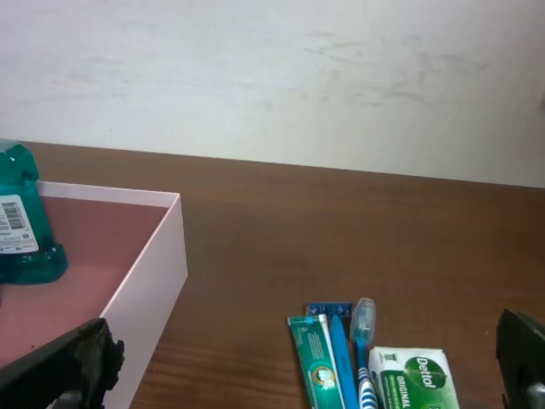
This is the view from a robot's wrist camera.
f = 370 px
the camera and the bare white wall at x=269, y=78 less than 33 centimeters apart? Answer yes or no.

no

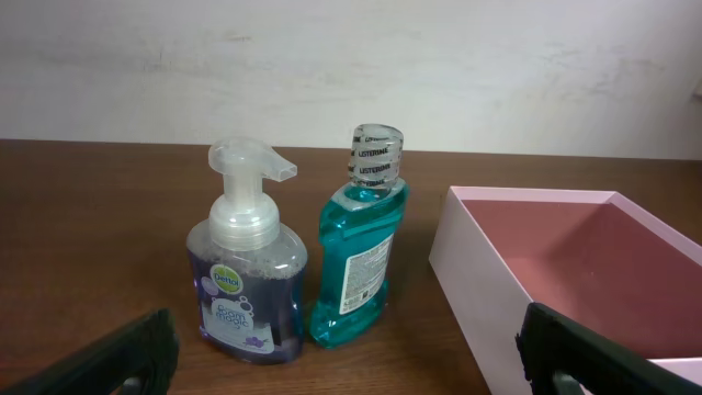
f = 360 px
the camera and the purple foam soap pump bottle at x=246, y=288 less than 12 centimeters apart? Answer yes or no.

no

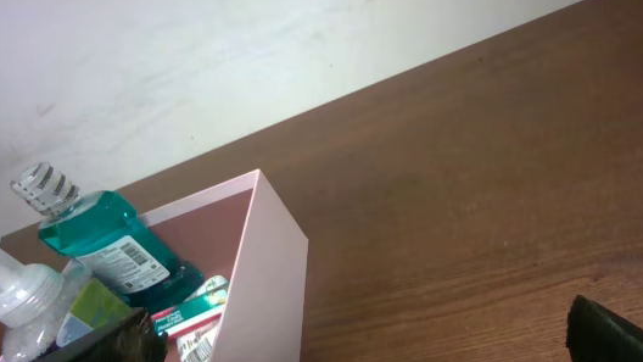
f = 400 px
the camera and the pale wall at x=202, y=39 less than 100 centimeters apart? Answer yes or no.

yes

